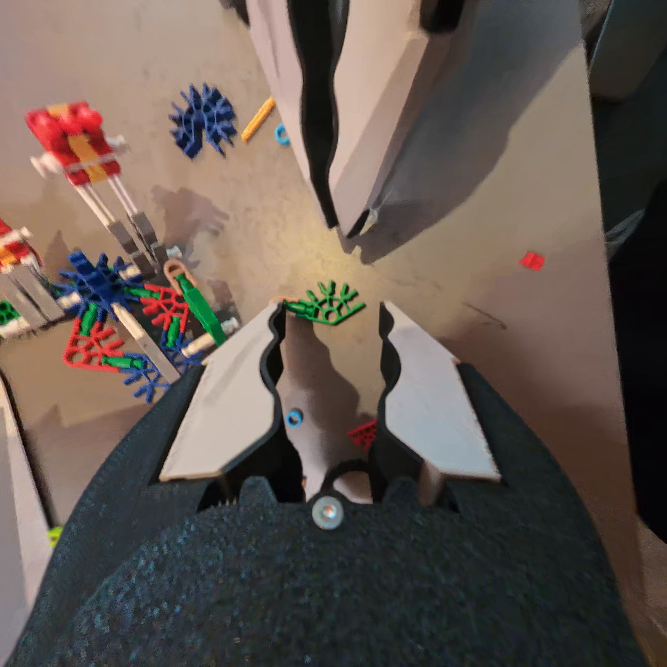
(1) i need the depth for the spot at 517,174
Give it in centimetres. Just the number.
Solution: 13.7
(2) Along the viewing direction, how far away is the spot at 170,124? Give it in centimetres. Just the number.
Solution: 16.2
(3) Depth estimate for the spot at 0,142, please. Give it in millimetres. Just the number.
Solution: 180
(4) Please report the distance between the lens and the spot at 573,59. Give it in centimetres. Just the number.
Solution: 12.9
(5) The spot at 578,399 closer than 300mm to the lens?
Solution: Yes.
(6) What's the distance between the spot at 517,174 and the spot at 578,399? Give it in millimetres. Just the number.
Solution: 117
